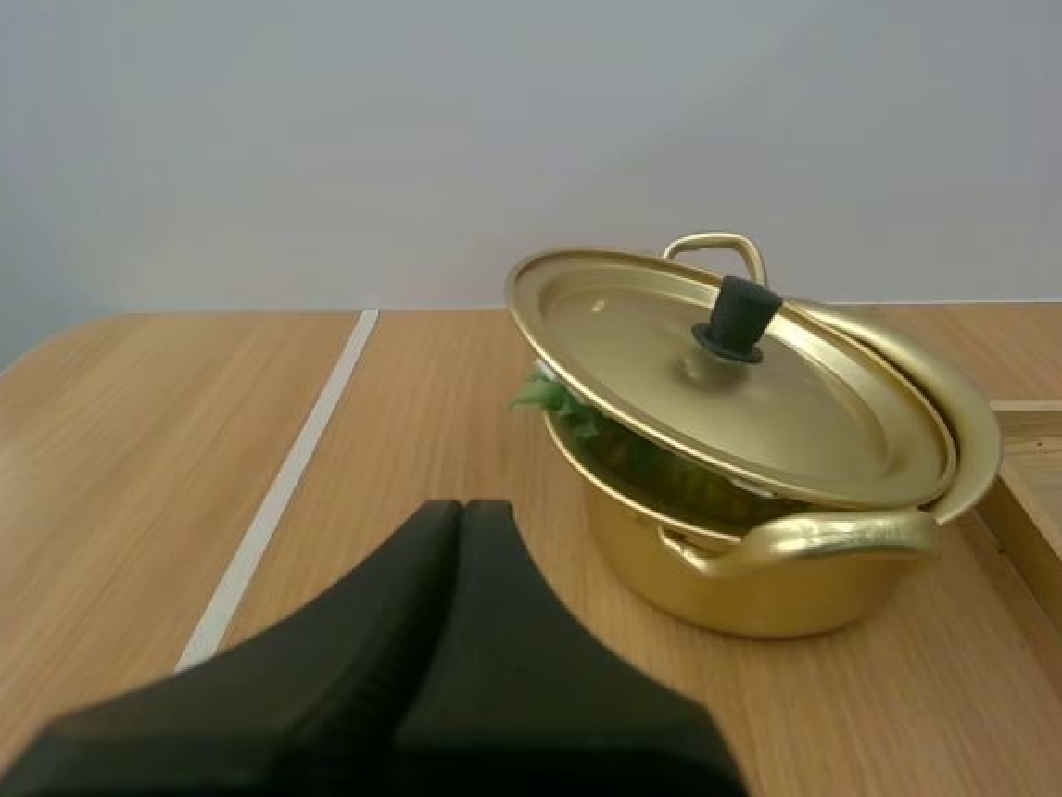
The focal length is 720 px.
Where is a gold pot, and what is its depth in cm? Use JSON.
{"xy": [742, 569], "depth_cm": 20.9}
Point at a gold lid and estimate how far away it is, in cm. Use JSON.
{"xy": [820, 425], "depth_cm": 25.0}
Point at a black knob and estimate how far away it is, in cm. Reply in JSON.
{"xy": [745, 306], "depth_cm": 25.3}
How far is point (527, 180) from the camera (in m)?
0.44
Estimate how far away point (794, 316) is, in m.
0.33
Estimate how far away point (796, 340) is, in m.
0.32
